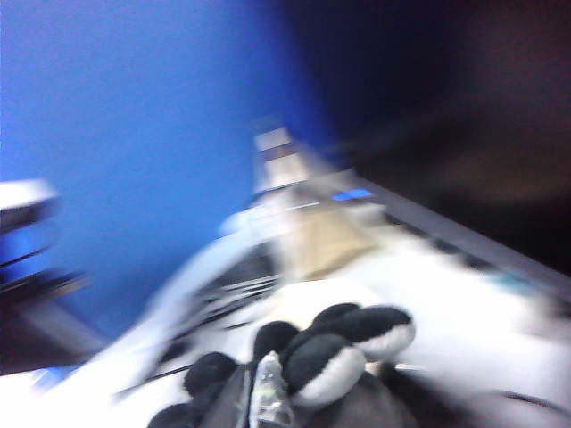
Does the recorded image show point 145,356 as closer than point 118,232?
Yes

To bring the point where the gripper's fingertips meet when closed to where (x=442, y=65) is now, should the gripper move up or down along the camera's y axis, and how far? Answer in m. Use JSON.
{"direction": "up", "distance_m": 0.108}

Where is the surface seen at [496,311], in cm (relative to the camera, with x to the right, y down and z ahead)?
(19.0, 9.1, 37.7)

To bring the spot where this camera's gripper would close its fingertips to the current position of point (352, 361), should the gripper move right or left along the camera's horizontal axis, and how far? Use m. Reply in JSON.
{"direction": "right", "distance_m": 0.024}

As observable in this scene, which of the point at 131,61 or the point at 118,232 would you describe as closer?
the point at 131,61

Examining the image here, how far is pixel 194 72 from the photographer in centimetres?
54.9

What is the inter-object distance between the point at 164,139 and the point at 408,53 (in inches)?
16.43

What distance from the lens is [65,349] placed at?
284 millimetres

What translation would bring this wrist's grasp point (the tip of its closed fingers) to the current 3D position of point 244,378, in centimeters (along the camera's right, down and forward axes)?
(-0.1, 0.0, -0.5)

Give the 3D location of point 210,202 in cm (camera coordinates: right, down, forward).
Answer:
(-12.3, -1.5, 61.9)

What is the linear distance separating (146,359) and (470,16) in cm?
49.0

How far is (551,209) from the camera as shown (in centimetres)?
20.4

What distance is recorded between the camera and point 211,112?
578mm

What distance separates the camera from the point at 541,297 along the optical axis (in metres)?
0.369

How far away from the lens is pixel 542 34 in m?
0.147

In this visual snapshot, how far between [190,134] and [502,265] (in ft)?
1.432

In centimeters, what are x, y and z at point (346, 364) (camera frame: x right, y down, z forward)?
(1.3, 3.5, 9.5)

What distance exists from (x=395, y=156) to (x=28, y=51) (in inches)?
16.60

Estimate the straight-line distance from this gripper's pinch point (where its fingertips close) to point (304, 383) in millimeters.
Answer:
13

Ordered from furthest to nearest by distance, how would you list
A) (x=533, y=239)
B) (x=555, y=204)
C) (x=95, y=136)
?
(x=95, y=136), (x=533, y=239), (x=555, y=204)

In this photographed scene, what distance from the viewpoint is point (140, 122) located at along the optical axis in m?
0.534

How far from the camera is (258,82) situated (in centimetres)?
59.9

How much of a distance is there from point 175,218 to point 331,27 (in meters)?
0.417

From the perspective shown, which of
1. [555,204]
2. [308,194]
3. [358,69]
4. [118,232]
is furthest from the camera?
[118,232]

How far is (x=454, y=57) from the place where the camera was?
0.618 ft

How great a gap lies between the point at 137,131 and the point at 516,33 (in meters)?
0.478
